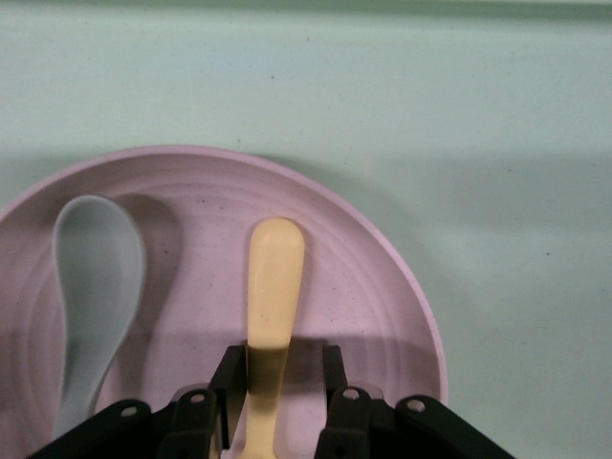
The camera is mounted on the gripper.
The plate at (382, 287) is the target; the vertical direction the tray at (382, 95) needs to travel in the image is down.
From the camera's view, the hand is located, with respect to the plate at (382, 287), on the left.
With respect to the tray at (382, 95), the fingertips show up on the left side of the frame.
